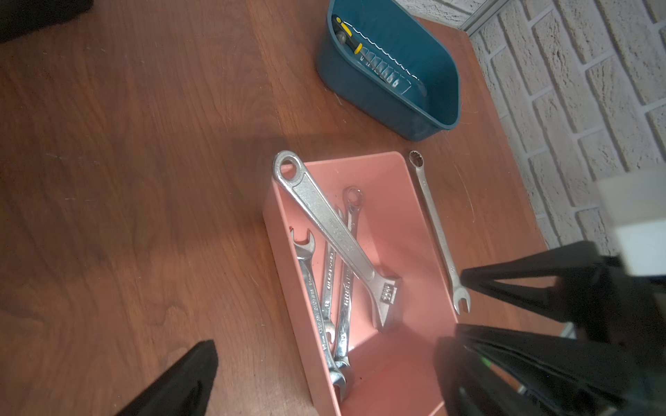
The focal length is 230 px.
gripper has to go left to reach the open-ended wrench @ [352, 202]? No.
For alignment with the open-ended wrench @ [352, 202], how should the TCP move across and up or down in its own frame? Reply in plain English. Shift 3.1 centimeters right and 4.9 centimeters down.
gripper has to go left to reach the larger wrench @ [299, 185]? Yes.
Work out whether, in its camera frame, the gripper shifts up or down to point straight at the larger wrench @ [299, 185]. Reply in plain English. Up, as the camera sees it.
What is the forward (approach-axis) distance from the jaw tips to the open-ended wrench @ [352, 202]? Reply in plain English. The open-ended wrench @ [352, 202] is 22.8 centimeters ahead.
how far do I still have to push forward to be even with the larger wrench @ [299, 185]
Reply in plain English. The larger wrench @ [299, 185]: 12.2 centimeters.
